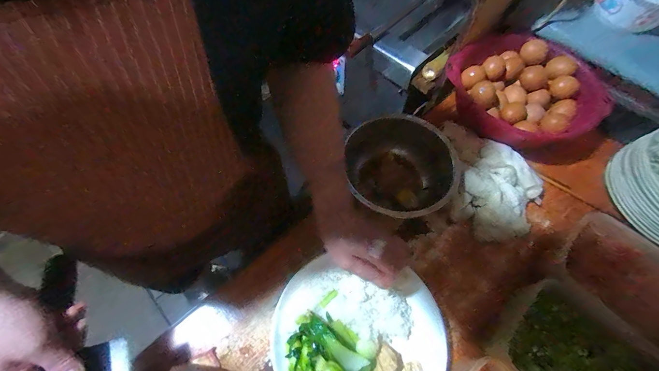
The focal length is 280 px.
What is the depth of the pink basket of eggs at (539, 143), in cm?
57.0
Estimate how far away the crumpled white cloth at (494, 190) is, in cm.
51.4
